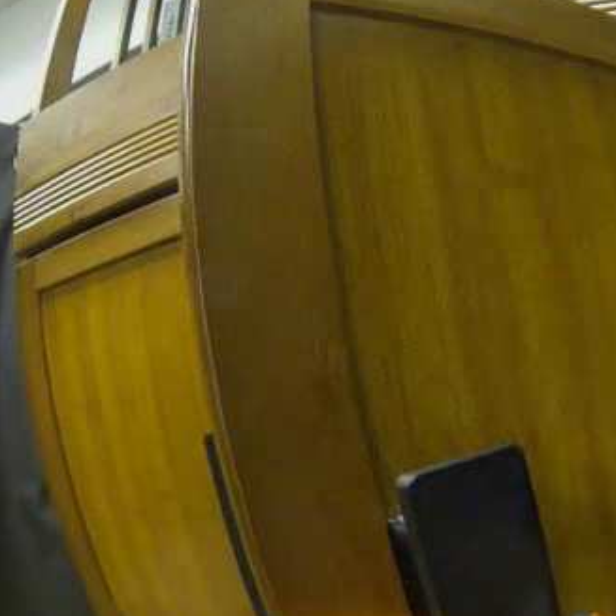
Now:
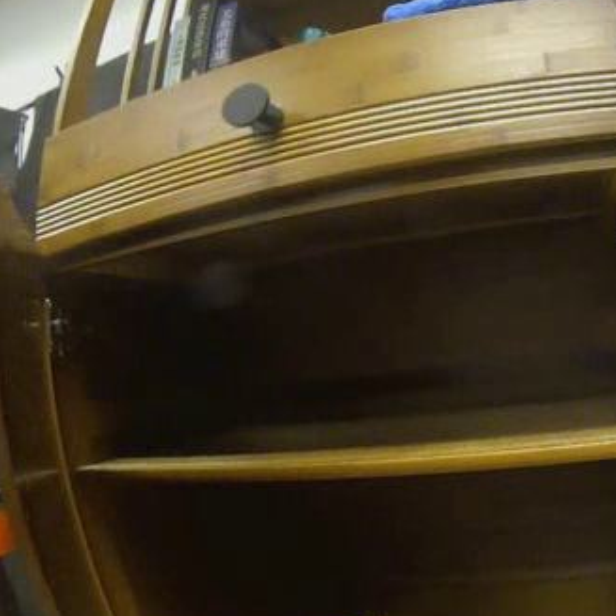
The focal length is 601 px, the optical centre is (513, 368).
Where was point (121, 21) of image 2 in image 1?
[104, 7]
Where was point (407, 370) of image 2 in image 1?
hidden
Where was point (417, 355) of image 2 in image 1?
hidden
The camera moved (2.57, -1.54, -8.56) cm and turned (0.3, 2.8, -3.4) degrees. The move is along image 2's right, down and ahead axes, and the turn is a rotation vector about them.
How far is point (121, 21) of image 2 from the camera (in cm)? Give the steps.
In image 1: (104, 7)
Lens distortion: too large to triangulate
Depth by eye ≈ 89.1 cm
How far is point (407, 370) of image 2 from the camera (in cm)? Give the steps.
In image 1: hidden, so can't triangulate
Depth by eye ≈ 74.0 cm
